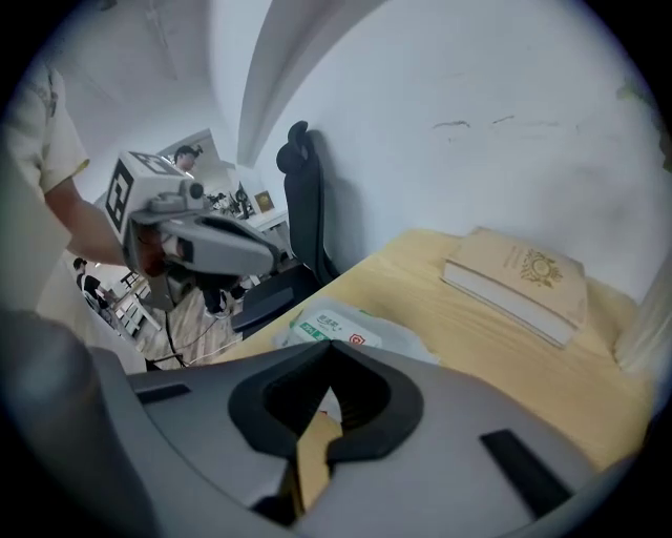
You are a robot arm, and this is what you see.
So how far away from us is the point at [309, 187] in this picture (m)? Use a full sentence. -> Measured from the camera, the point at [309, 187] is 0.547 metres away.
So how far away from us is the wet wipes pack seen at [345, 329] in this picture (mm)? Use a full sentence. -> The wet wipes pack seen at [345, 329] has a depth from the camera of 185 millimetres.
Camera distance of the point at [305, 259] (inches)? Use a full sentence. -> The range from the camera to the point at [305, 259] is 29.6 inches.
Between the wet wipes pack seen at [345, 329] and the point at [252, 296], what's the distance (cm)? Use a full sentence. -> In the real scene, the wet wipes pack seen at [345, 329] and the point at [252, 296] are separated by 85.6 centimetres, point to point.
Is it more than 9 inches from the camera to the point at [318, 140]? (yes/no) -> Yes.
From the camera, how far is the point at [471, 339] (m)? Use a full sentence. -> The estimated depth of the point at [471, 339] from the camera is 0.158 metres.
